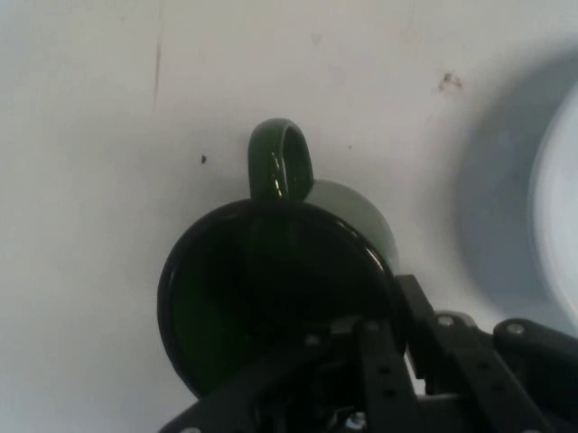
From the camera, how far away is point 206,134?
0.944ft

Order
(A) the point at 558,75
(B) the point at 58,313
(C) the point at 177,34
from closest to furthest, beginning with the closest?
1. (A) the point at 558,75
2. (C) the point at 177,34
3. (B) the point at 58,313

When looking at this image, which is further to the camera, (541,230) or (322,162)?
(322,162)

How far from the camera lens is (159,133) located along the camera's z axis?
294 millimetres

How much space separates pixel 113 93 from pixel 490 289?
22.0cm

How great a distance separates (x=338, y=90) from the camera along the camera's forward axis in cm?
26.8

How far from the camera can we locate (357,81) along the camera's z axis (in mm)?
265

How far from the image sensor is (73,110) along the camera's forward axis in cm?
30.4

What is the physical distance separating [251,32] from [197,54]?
31 mm

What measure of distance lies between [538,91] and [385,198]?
8.3cm

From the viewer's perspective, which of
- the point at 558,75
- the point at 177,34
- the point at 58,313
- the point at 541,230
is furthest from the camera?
the point at 58,313

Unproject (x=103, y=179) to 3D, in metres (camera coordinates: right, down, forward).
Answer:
(-0.104, -0.020, 0.306)

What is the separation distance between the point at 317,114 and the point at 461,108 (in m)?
0.068

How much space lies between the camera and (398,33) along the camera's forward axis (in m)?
0.258

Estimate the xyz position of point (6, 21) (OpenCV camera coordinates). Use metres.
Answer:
(-0.157, -0.108, 0.305)

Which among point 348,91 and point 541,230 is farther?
point 348,91

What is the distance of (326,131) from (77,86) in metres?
0.141

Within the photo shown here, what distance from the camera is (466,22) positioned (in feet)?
0.823

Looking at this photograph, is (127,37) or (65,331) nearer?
(127,37)

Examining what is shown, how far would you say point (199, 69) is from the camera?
284 millimetres

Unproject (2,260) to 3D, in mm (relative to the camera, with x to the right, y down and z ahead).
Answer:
(-171, 27, 329)

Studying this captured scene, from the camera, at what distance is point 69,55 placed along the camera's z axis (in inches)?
11.81

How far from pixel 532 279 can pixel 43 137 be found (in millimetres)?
269
